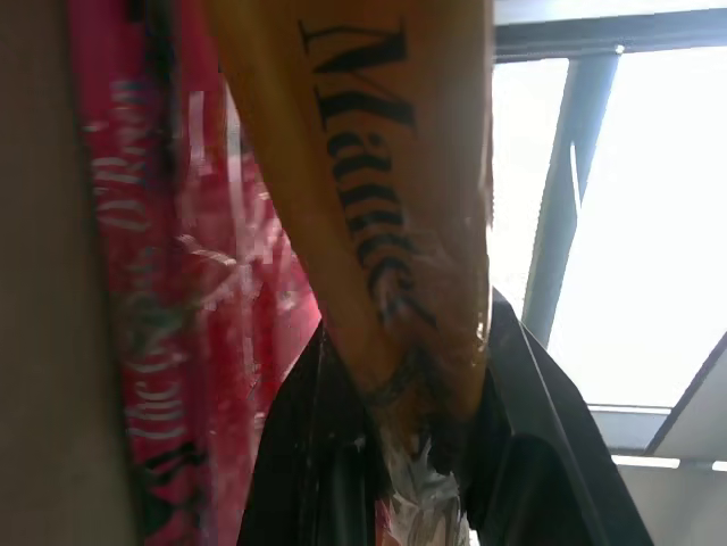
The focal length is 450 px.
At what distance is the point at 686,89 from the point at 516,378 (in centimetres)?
100.1

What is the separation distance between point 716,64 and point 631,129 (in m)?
0.170

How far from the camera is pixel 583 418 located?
0.208ft

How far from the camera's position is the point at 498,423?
63 mm

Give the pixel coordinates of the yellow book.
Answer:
(386, 170)

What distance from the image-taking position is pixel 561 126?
33.55 inches

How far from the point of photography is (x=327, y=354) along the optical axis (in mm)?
69

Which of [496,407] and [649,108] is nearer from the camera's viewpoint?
[496,407]

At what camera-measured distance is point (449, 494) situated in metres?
0.064

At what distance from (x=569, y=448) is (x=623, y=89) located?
95.1cm

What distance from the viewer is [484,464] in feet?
0.212

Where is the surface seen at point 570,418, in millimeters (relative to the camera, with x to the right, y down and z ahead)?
(29, 20, 62)

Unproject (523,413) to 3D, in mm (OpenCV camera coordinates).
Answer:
(22, 19, 61)

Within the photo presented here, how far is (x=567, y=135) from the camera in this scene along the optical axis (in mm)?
857

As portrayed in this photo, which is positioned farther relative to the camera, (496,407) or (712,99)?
(712,99)

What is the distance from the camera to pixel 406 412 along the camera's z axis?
0.191 feet
